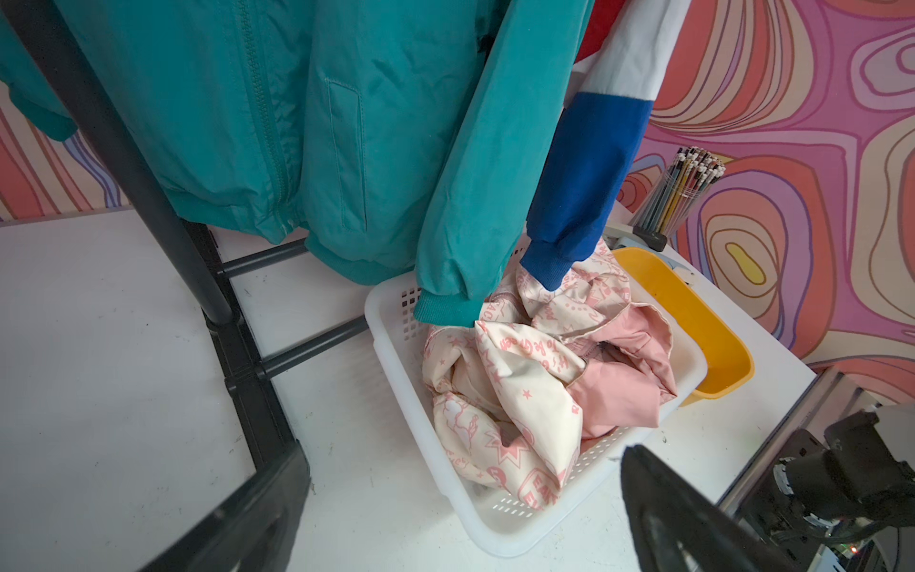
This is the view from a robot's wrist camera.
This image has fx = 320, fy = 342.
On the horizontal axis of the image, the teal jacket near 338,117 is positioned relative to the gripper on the left.
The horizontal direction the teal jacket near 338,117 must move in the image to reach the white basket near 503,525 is right.
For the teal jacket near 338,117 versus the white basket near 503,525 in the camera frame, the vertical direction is up.
